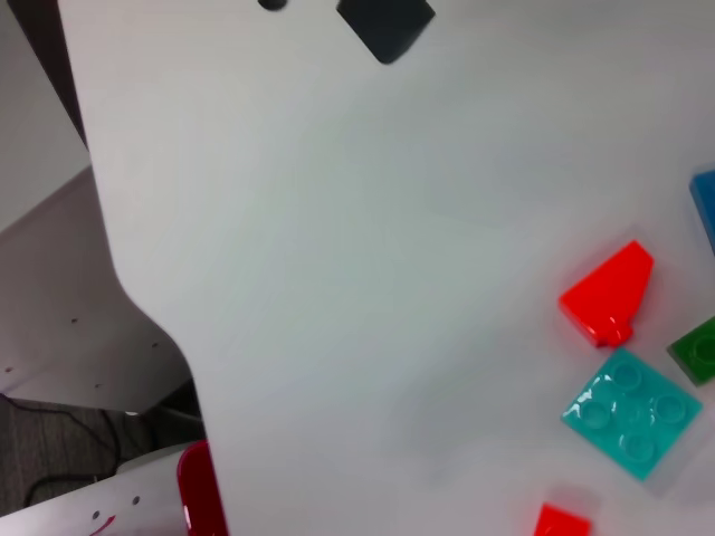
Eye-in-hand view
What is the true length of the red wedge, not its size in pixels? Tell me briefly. Tip to tip, the red wedge measures about 29 millimeters.
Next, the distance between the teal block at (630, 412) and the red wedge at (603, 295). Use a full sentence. As the crow flies, the teal block to the red wedge is 37 millimeters.
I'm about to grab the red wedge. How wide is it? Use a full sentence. The real-world width of the red wedge is close to 19 millimeters.
